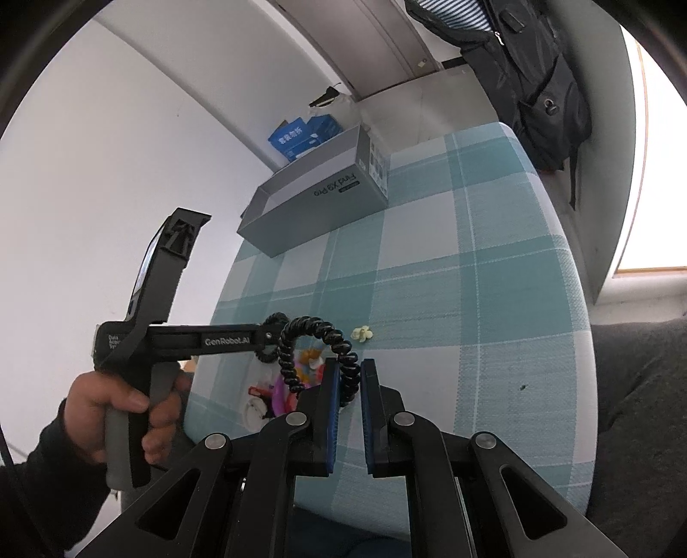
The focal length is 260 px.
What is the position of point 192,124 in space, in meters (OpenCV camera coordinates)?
(-0.748, -0.811, 0.871)

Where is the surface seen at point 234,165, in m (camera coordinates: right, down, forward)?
(-0.575, -0.644, 1.085)

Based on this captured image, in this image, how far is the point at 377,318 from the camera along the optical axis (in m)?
0.205

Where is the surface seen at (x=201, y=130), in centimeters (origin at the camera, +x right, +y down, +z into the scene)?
(-71.2, -79.4, 91.7)

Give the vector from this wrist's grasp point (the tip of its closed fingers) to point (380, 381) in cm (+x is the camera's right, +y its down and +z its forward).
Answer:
(1.9, 2.3, 4.9)

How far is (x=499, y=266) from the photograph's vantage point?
0.531 feet

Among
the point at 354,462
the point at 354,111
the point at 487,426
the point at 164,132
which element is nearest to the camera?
the point at 487,426

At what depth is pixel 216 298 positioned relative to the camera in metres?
1.027

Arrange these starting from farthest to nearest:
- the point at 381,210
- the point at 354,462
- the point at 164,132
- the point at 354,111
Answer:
1. the point at 354,111
2. the point at 164,132
3. the point at 381,210
4. the point at 354,462

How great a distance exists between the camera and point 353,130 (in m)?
0.268

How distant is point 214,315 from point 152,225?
0.770m

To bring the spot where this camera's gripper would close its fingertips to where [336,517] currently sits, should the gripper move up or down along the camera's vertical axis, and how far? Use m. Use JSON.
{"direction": "down", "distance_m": 0.118}

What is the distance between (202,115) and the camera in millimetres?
903

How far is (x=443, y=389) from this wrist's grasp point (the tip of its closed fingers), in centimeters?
6.2

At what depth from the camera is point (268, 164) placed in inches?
50.09

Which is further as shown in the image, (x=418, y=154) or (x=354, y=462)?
(x=418, y=154)

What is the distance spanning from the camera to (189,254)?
15.5 cm

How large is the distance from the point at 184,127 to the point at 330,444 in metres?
1.363

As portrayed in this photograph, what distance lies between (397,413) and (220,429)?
0.863ft

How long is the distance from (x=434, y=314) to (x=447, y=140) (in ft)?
0.720

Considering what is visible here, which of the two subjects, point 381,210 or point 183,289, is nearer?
point 381,210

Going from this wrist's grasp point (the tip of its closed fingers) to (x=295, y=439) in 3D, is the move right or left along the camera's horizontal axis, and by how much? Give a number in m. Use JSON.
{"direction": "left", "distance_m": 0.017}

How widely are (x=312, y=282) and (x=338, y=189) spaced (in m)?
0.099

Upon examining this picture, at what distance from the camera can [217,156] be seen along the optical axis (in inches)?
39.66

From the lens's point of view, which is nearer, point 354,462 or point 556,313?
point 556,313

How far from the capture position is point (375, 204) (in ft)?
0.839

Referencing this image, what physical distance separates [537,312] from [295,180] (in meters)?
0.333
